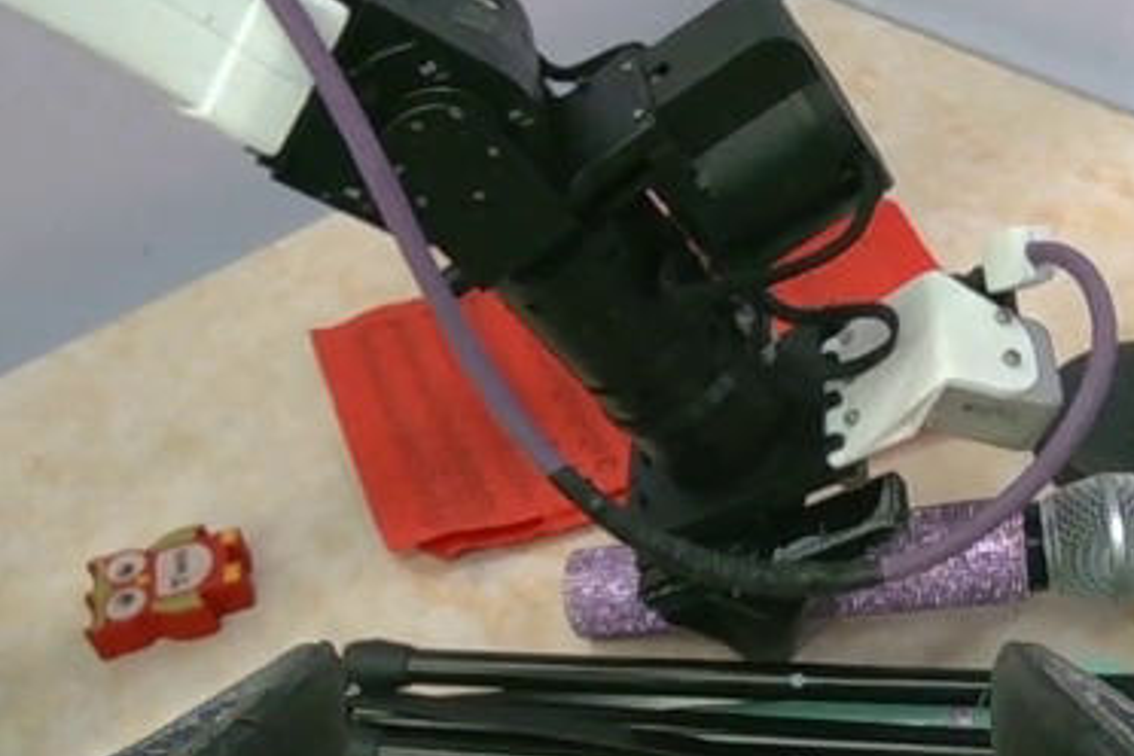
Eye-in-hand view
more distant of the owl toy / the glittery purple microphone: owl toy
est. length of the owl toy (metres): 0.071
